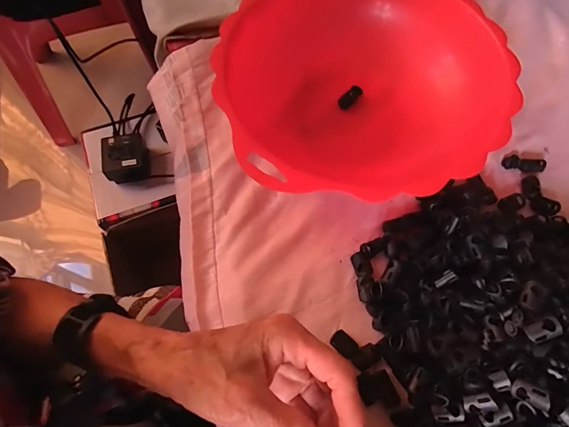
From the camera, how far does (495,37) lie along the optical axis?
298 mm

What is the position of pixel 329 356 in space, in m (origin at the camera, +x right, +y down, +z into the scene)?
(0.027, 0.085, 0.213)

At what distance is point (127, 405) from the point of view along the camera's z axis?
345 millimetres

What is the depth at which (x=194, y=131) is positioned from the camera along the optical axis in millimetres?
354

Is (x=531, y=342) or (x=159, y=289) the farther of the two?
(x=159, y=289)

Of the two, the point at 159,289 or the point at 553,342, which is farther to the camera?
the point at 159,289

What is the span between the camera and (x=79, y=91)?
1.08 m

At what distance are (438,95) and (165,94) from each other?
27.0 centimetres

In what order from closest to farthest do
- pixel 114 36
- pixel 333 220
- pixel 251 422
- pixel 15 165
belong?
pixel 251 422 < pixel 333 220 < pixel 114 36 < pixel 15 165

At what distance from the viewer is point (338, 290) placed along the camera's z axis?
11.31 inches

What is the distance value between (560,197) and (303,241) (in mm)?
235

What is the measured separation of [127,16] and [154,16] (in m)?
0.36

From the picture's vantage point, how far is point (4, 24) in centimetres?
66.7

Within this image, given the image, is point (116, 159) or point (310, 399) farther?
point (116, 159)

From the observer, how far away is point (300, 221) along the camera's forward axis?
1.037 feet

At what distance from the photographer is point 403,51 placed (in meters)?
0.33

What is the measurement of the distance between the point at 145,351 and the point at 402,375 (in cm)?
17.5

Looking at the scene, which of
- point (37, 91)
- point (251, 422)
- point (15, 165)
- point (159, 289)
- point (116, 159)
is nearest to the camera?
point (251, 422)

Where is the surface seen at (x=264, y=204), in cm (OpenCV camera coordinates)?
(-1.8, -0.8, 32.4)

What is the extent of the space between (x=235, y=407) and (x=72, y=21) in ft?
2.53

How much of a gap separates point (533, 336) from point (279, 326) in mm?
161

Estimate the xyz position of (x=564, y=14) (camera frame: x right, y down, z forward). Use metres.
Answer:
(0.320, -0.228, 0.410)

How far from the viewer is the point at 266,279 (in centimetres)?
28.8
